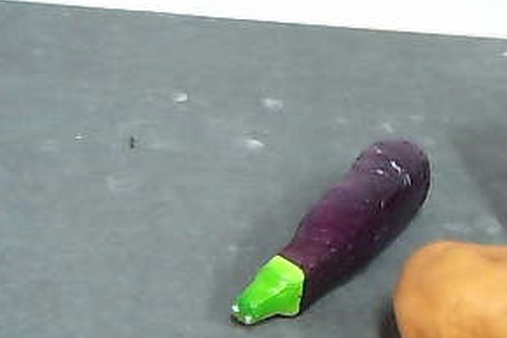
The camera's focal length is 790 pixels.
Q: Set the gripper width for the eggplant: how wide is it? Give it in inches. Reply in plain English.
A: Looks like 1.4 inches.
Q: From this vantage point, how far off is the eggplant? Give it in inches. Reply in plain English.
A: Maybe 14.6 inches.
